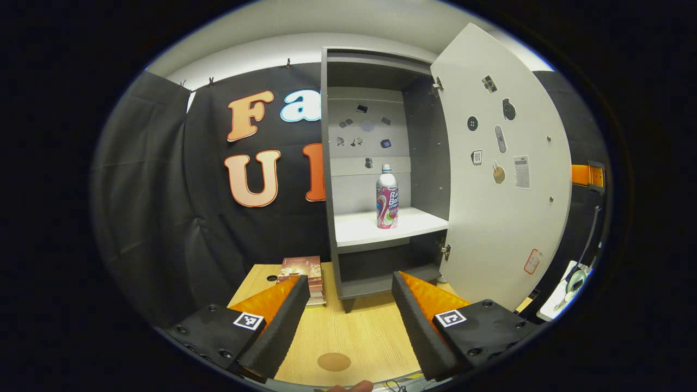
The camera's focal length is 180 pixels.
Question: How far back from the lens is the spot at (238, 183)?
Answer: The z-distance from the camera to the spot at (238, 183) is 0.254 meters.

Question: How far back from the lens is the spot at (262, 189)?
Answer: The z-distance from the camera to the spot at (262, 189) is 0.263 meters.

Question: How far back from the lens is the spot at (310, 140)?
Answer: The z-distance from the camera to the spot at (310, 140) is 0.263 meters.

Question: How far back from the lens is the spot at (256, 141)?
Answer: The z-distance from the camera to the spot at (256, 141) is 0.249 meters.

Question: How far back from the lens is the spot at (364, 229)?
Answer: The z-distance from the camera to the spot at (364, 229) is 0.159 meters.

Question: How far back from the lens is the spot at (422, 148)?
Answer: The z-distance from the camera to the spot at (422, 148) is 0.192 meters.

